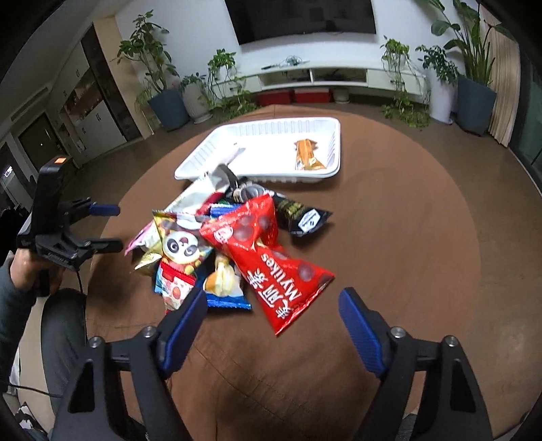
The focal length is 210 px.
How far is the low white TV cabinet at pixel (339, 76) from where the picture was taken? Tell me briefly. The depth is 1483mm.
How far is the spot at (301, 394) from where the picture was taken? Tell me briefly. The depth is 141mm.
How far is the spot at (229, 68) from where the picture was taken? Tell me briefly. The depth is 1607mm.
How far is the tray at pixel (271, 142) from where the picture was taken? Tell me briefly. The depth is 392mm.
